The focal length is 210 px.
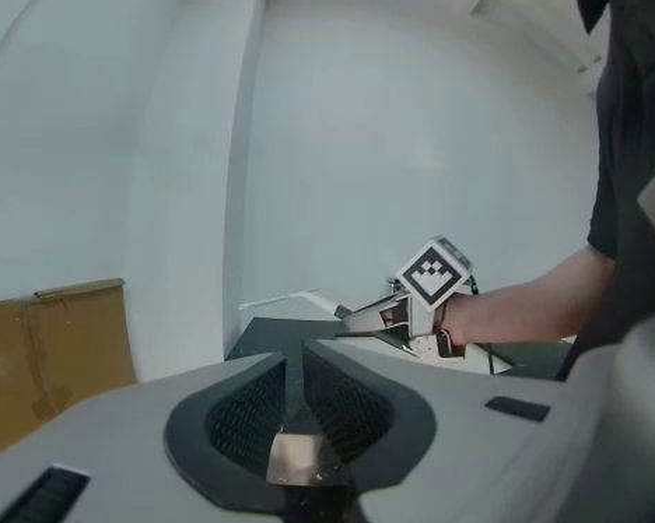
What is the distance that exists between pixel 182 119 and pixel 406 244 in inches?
34.60

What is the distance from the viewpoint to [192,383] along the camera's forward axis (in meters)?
0.07

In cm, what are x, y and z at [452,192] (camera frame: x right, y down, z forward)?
(52.2, -27.2, 80.1)

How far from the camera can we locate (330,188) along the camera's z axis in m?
0.73

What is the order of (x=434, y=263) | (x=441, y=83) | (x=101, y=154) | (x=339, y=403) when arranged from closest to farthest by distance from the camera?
(x=339, y=403) < (x=434, y=263) < (x=101, y=154) < (x=441, y=83)

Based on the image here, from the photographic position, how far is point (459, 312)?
0.839 ft

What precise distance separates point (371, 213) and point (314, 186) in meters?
0.23

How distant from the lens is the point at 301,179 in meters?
0.72

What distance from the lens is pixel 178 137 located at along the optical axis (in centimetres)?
46.5

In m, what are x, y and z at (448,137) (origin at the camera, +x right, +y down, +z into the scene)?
(0.539, -0.513, 0.781)

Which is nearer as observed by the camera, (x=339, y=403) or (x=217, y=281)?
(x=339, y=403)

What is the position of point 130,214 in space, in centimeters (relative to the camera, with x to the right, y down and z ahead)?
(-58.7, -13.3, 46.0)

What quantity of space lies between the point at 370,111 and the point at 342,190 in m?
0.36

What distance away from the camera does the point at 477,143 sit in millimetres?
804

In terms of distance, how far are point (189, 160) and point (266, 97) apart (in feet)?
1.44

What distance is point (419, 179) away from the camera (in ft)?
2.55

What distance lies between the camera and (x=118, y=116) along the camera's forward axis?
0.34m

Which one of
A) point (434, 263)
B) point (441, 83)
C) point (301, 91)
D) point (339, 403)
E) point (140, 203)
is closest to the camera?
point (339, 403)

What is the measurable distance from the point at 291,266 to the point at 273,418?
66.0 centimetres

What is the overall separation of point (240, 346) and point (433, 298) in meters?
0.48

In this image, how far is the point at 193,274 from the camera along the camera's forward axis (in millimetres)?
509

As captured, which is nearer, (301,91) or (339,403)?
(339,403)

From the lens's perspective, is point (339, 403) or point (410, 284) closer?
point (339, 403)
